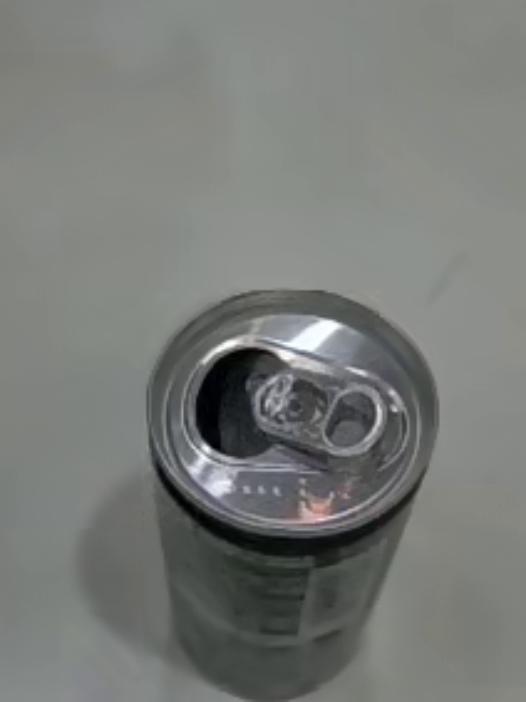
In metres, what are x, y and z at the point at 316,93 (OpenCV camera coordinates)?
(0.021, -0.099, 0.376)

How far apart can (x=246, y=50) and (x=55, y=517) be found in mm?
208

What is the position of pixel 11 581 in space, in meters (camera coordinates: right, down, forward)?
(-0.065, 0.060, 0.257)

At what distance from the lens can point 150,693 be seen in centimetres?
24.3

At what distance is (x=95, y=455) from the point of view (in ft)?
0.92

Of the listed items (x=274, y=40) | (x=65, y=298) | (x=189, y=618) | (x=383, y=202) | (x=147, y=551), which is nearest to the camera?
(x=189, y=618)

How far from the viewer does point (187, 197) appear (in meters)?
0.34

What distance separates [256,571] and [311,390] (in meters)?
0.03

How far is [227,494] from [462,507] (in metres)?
0.13

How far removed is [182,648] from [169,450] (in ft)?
0.33

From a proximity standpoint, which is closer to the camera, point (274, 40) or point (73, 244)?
point (73, 244)

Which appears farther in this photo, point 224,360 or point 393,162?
point 393,162

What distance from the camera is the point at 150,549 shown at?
0.27 m

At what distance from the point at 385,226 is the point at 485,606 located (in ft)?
0.45

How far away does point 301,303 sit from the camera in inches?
7.33

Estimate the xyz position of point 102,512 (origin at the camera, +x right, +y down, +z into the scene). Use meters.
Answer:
(-0.044, 0.044, 0.271)

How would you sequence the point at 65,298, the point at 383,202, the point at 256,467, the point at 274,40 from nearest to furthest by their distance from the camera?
1. the point at 256,467
2. the point at 65,298
3. the point at 383,202
4. the point at 274,40

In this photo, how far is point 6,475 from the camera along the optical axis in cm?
27.5

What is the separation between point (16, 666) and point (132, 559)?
4.0 cm

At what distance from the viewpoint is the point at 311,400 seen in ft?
0.57

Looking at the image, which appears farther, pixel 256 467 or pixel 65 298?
pixel 65 298

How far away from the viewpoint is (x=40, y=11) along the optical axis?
0.39m

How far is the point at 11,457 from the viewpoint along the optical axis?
0.913 ft
